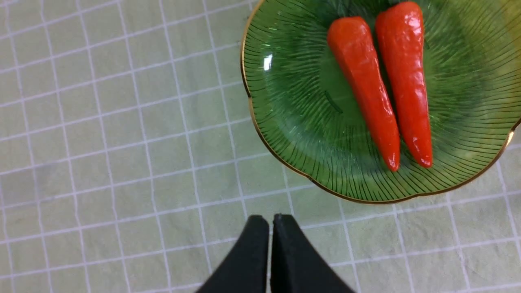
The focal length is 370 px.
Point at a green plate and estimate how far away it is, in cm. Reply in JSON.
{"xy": [292, 101], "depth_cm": 36.5}
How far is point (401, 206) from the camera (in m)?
0.346
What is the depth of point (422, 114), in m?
0.321
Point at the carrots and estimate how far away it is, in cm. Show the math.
Position in the image: (366, 89)
Endpoints: (343, 18), (390, 169)
Size in pixels = √((390 − 343)² + (169 − 18)²) = 158 px
Actual size ≈ 14.1 cm
Depth = focal length × actual size / size in pixels = 370 × 14.1 / 158 = 33.0 cm
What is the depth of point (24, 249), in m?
0.424
